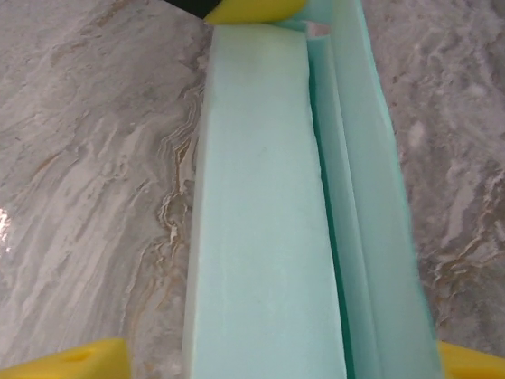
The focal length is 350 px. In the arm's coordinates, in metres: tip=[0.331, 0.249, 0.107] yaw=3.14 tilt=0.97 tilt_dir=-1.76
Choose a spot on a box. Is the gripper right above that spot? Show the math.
Box: at (260, 226)
Where the gripper would land: (251, 351)
Offset right in the image: about 0.003 m
Offset up in the image: about 0.036 m
Image right, in the arm's axes = (cos(yaw), sin(yaw)) = (cos(3.14), sin(3.14)) = (-1.000, 0.002)
Image up, in the arm's axes = (-sin(yaw), cos(yaw)) = (-0.002, -1.000)
Move = offset right * image right + offset up * image up = 0.003 * (-1.000, 0.002) + 0.036 * (-0.002, -1.000) = (-0.003, -0.036) m
Target = tip + move = (0.331, 0.249) + (-0.003, -0.036) = (0.328, 0.213) m
Distance to move = sqrt((-0.003)^2 + (-0.036)^2) = 0.036 m
Lined up (within 0.02 m)? 0.036 >= 0.02, so no
